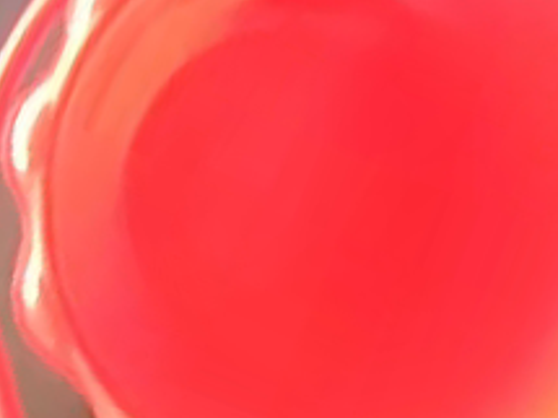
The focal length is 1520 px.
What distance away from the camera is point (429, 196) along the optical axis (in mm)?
458

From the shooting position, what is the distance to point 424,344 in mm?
454

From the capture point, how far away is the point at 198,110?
453 millimetres

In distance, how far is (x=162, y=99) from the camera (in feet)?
1.476

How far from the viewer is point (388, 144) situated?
45.7cm

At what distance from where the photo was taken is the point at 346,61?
451 mm

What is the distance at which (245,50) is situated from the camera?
17.70 inches

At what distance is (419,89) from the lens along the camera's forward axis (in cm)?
44.9
